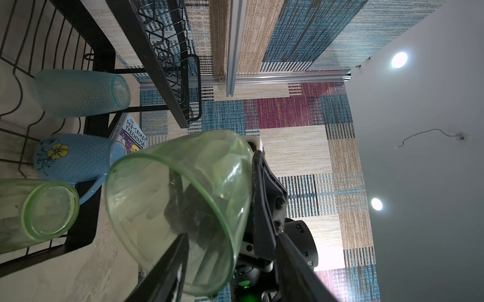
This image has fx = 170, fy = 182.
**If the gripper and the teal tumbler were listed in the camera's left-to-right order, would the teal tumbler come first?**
yes

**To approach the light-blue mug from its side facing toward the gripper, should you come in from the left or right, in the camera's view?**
right

